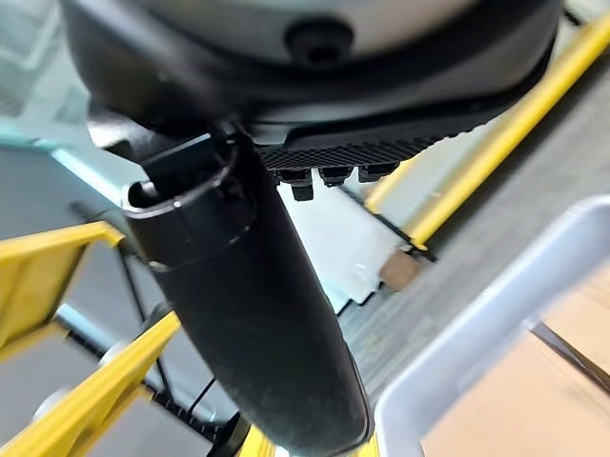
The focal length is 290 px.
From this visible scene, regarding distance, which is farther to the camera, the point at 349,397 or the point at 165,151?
the point at 349,397

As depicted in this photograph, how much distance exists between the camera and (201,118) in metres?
0.054

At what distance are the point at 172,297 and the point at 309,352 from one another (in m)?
0.035

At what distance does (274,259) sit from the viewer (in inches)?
2.50

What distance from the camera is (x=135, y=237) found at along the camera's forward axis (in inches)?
2.34

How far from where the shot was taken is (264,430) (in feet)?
0.279

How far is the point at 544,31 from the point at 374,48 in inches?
1.18

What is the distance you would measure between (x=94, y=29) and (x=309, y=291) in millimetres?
62

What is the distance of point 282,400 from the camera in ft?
0.255

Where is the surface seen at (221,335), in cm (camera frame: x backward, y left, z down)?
(-6.8, 1.9, 2.3)

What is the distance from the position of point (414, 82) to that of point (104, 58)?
52 mm

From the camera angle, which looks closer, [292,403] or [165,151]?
[165,151]

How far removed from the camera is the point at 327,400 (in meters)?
0.082

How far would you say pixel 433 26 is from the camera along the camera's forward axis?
0.045 metres

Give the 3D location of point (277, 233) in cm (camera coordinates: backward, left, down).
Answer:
(-6.4, 0.6, -0.1)

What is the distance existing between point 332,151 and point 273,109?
2.3 cm

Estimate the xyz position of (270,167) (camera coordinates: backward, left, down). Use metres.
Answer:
(-0.076, 0.009, -0.019)

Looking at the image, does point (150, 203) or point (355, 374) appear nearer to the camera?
point (150, 203)

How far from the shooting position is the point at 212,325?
6.6 centimetres

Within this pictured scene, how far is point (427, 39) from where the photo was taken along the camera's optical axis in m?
0.047
